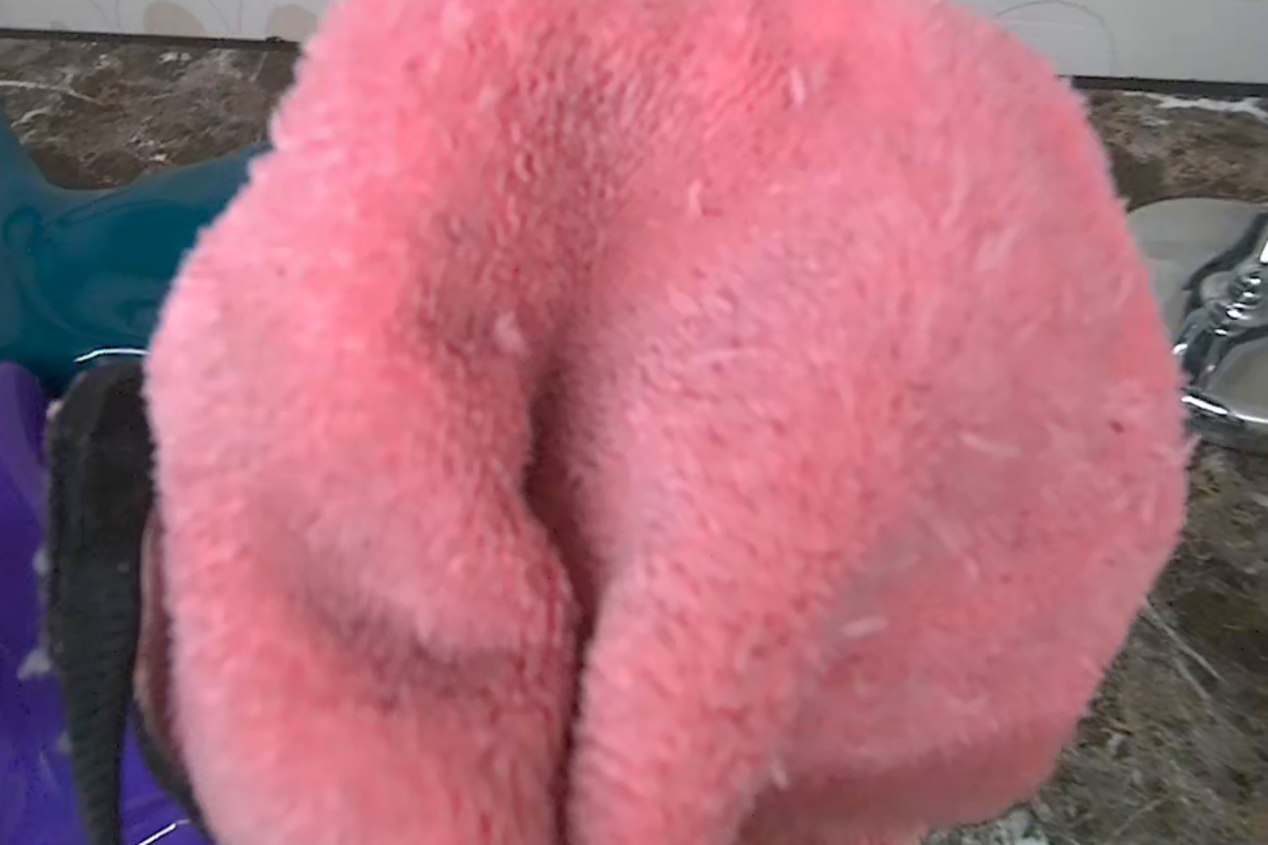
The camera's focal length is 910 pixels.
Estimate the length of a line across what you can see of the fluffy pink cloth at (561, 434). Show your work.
Actual size ≈ 9.1 cm
Endpoints: (208, 233), (1073, 725)
Size in the image = √((1073 - 208)² + (725 - 233)²) = 995 px
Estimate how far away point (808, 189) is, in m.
0.076
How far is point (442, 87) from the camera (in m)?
0.074
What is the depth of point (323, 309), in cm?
7.2
